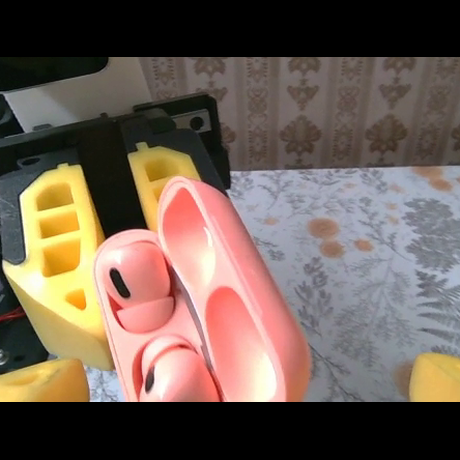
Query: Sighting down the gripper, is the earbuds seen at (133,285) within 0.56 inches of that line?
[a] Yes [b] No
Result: [b] No
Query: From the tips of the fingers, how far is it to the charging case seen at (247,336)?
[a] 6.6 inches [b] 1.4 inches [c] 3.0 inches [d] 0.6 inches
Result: [d] 0.6 inches
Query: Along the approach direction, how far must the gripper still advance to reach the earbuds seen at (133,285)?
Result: 0.3 inches
